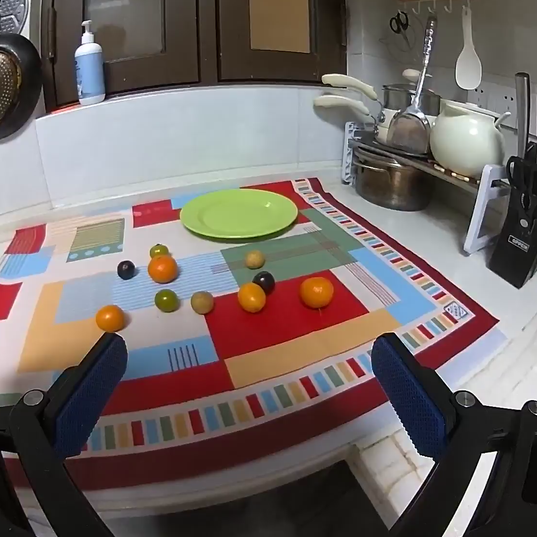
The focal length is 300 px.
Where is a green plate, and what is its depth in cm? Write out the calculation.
Position in the image: (240, 213)
Edge pixels: (180, 213), (297, 213)
Span in pixels = 297 − 180 = 117 px
Real span ≈ 21.9 cm
Distance from the camera = focal length × real span ÷ span in pixels = 300 × 21.9 ÷ 117 = 56.2 cm
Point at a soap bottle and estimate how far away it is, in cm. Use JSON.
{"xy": [90, 75], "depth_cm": 46.3}
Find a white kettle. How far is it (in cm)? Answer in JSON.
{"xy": [466, 139], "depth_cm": 37.7}
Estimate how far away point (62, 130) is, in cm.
49.1
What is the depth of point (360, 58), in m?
0.62
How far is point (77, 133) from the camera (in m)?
0.51
